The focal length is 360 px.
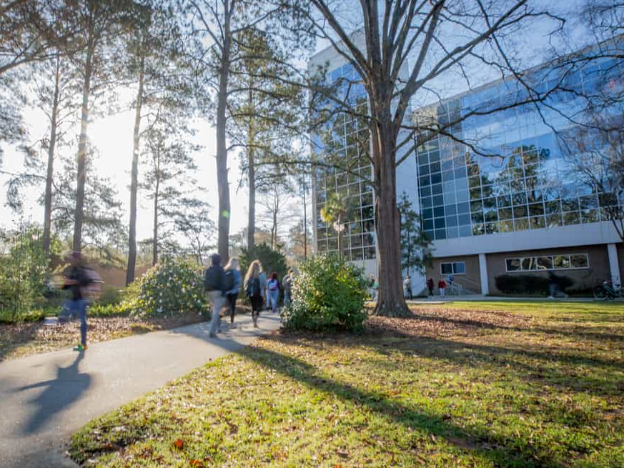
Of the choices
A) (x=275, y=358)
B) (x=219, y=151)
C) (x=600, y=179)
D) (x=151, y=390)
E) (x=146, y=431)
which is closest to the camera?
(x=146, y=431)

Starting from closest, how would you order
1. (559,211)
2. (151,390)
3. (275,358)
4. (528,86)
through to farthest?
(151,390), (275,358), (528,86), (559,211)

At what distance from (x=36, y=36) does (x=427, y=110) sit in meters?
11.1

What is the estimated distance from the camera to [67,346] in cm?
637

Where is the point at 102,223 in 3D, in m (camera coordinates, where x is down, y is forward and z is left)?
(-0.64, 21.45, 13.30)

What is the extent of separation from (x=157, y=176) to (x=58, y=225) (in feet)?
27.1

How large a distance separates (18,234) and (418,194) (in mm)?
35474

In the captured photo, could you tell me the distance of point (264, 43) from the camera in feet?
45.6

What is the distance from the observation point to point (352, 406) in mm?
3643

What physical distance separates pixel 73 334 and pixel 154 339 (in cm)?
214

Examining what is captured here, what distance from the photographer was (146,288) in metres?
10.5

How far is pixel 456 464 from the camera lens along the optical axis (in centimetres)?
258

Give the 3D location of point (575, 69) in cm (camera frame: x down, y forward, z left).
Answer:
(-408, 1010, -644)

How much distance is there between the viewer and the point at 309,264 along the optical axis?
28.3 ft

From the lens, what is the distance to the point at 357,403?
12.3 ft

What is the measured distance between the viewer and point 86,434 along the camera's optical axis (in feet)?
8.97

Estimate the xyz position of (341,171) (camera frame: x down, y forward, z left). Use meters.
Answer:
(-2.25, 13.50, -0.97)

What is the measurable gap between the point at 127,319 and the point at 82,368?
600 centimetres

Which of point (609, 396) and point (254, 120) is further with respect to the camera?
point (254, 120)

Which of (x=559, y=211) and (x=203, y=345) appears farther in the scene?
(x=559, y=211)

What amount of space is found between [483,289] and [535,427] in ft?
112

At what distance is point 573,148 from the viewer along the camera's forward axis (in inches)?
478

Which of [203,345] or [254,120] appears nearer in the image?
[203,345]
